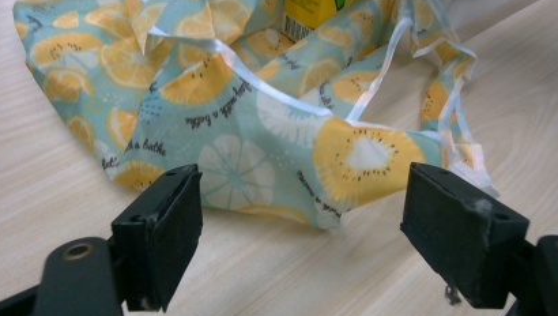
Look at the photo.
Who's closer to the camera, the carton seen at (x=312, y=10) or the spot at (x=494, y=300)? The spot at (x=494, y=300) is in front.
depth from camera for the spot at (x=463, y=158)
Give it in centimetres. I'd say 20.3 cm.
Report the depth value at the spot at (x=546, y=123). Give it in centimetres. It's 23.6 cm away.
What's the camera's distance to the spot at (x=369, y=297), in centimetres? Roughly 14.7 cm.
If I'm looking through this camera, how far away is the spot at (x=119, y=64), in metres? Roughly 0.190 m.
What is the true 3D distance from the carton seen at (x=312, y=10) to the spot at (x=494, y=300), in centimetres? The distance is about 22.2 cm.
